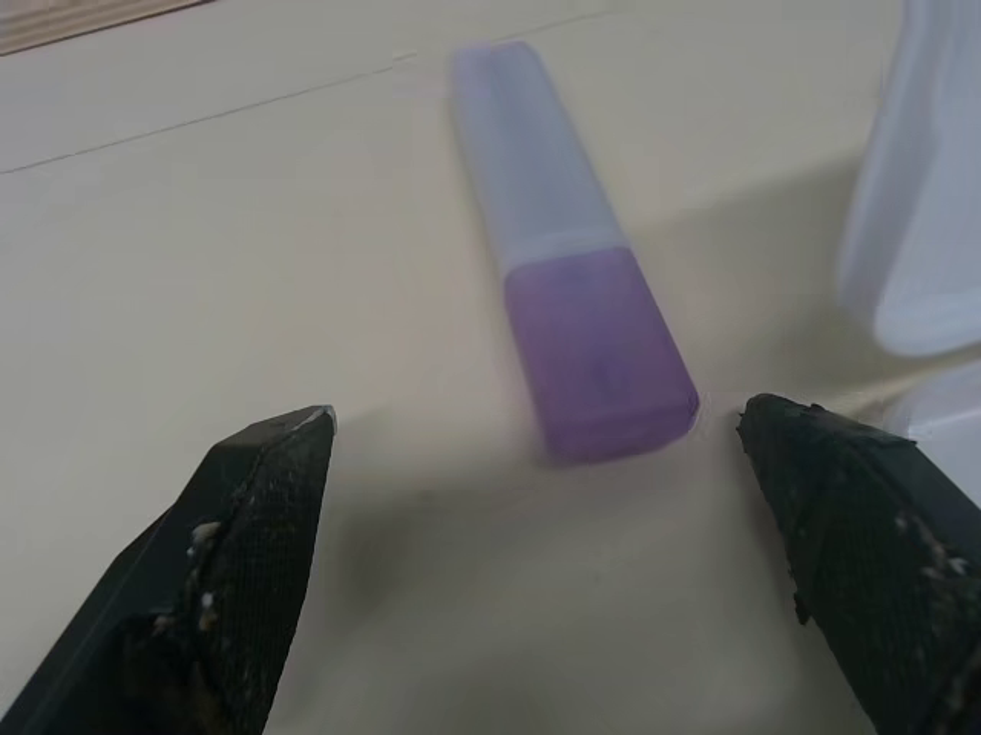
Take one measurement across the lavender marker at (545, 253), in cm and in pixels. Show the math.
Physical size ≈ 2.5 cm
Edge pixels: (499, 268), (619, 230)
Size in pixels = √((619 - 499)² + (268 - 230)²) = 126 px
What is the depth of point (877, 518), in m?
0.07
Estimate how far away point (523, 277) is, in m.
0.12
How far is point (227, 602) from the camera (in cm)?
6.3
